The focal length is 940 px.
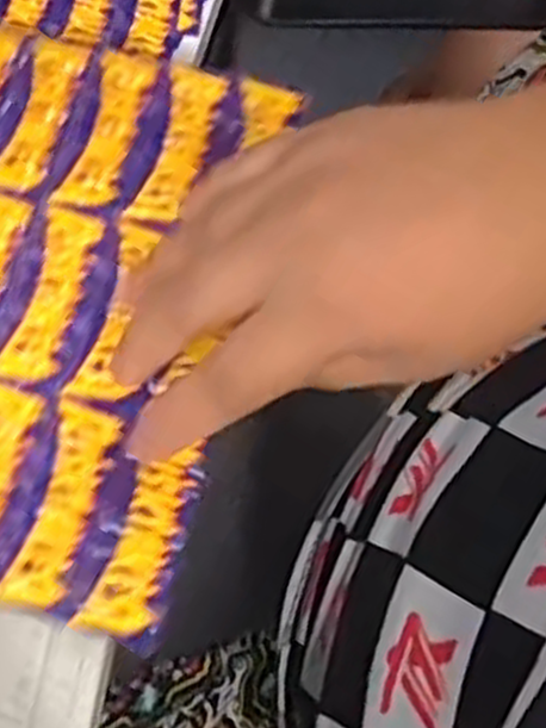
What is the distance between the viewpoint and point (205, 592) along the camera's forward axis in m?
0.762

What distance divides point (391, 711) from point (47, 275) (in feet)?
0.588

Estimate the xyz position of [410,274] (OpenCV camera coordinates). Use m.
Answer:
(0.032, -0.021, 0.221)

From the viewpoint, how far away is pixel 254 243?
0.233 m

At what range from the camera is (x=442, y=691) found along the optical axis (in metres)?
0.315

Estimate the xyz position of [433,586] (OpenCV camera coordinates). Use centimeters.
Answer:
(5.3, 7.2, 33.0)

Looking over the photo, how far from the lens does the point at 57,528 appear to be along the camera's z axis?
28.5cm

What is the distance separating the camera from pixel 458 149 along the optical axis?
0.220 m

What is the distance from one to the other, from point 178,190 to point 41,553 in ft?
0.408

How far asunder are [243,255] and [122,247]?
0.289ft

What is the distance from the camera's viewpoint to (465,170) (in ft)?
0.718

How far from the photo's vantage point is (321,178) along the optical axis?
22.9 cm

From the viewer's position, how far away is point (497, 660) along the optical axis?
30.4 centimetres

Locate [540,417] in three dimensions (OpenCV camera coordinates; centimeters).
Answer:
(9.3, 1.7, 34.2)

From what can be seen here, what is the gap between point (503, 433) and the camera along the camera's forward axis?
34.6cm

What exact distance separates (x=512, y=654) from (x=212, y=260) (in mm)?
153
